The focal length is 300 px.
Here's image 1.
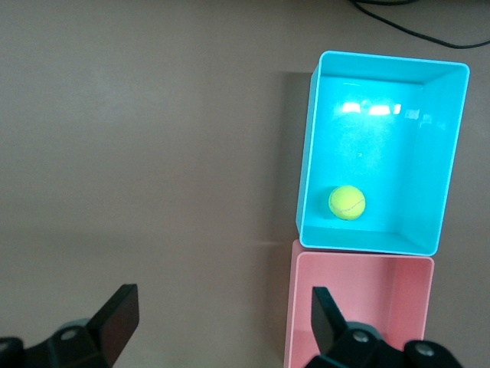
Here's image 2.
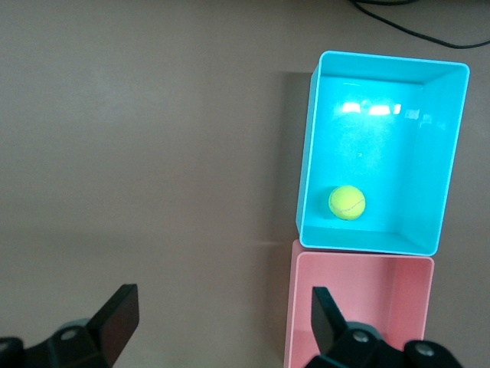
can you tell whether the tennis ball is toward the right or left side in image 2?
right

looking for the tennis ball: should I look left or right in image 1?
right

